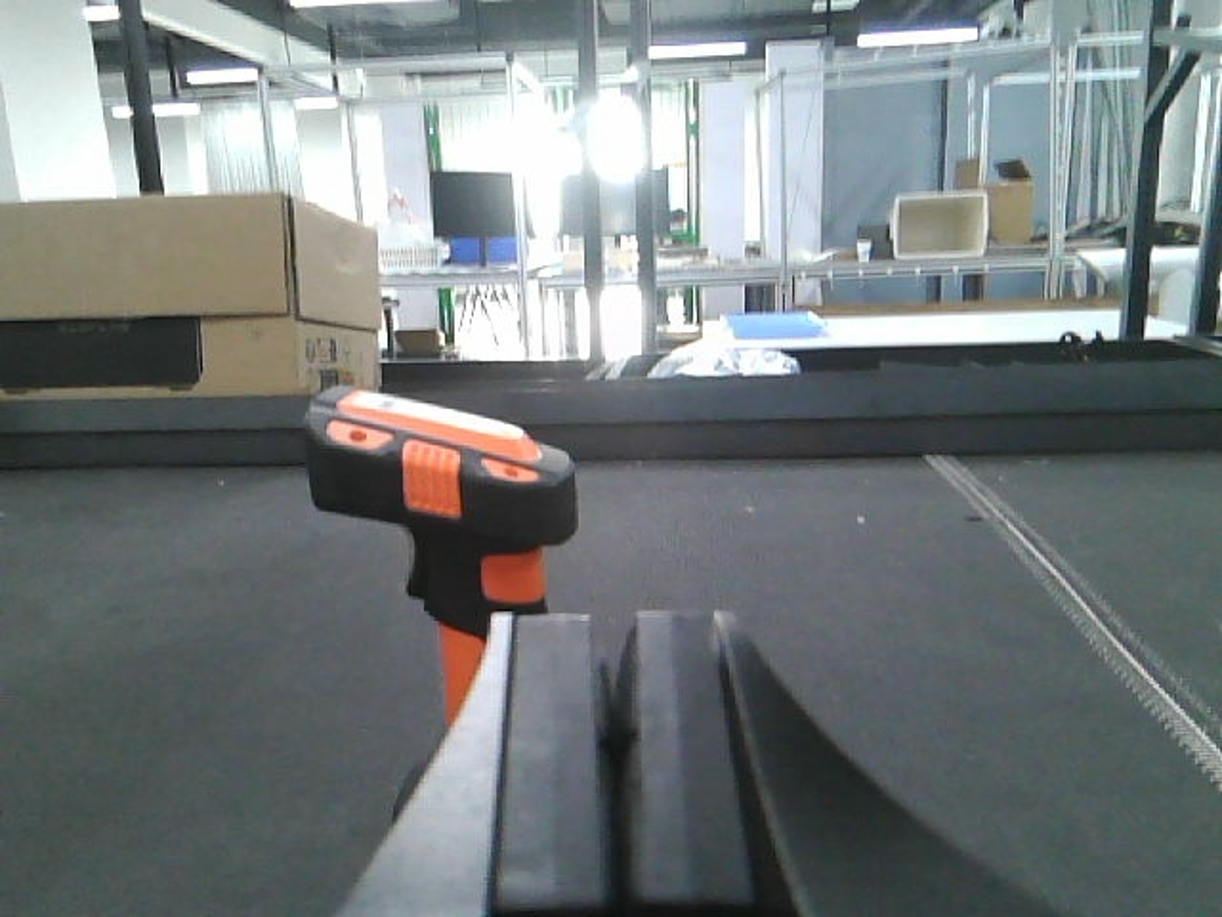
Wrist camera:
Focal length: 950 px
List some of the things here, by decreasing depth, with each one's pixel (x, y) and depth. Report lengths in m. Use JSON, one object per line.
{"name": "brown cardboard box", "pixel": [241, 356], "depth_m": 1.052}
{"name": "brown cardboard box", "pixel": [270, 255], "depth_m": 1.025}
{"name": "orange and black handheld scanner", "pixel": [478, 499], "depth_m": 0.339}

